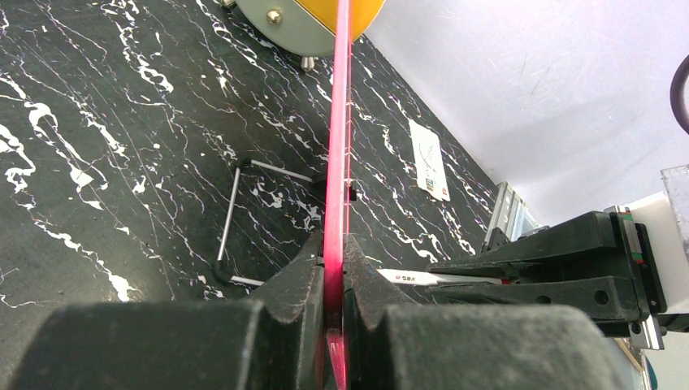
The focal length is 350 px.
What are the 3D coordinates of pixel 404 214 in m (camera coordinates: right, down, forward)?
(0.108, 0.027, 0.575)

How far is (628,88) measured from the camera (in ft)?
2.147

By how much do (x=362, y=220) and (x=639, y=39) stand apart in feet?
1.954

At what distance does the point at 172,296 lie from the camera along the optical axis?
12.38 inches

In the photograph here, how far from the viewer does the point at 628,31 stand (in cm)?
61.4

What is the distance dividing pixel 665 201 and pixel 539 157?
0.679 metres

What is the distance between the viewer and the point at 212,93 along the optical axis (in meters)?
0.455

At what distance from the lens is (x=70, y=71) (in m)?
0.357

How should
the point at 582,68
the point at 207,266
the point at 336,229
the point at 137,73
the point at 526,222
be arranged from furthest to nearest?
the point at 526,222, the point at 582,68, the point at 137,73, the point at 207,266, the point at 336,229

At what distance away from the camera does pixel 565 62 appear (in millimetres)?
679

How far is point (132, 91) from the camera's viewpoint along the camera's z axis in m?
0.389

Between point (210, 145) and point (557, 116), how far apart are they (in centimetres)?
70.2

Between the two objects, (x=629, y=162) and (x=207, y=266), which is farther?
(x=629, y=162)

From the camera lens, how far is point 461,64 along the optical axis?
770 millimetres

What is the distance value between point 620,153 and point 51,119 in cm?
94.0

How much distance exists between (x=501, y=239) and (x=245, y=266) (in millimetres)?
552

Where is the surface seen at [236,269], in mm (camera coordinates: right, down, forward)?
(-104, 73, 362)

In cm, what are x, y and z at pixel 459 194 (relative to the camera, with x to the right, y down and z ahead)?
(24.7, -0.8, 71.5)

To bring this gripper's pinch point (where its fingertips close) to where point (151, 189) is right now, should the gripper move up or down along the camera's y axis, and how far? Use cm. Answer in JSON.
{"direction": "up", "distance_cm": 2.7}

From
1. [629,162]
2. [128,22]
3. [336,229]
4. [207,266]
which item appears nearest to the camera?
[336,229]

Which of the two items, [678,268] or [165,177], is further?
[165,177]

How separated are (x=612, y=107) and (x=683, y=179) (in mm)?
678

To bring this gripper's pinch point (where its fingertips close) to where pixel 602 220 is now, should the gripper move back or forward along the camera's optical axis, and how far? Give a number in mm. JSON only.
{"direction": "forward", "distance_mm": 51}

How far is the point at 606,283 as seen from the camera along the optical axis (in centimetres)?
18.9

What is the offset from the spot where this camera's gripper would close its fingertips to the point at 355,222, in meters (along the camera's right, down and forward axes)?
(0.027, 0.016, 0.349)

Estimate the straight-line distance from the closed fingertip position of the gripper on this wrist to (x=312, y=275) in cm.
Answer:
5.5

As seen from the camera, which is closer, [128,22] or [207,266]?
[207,266]
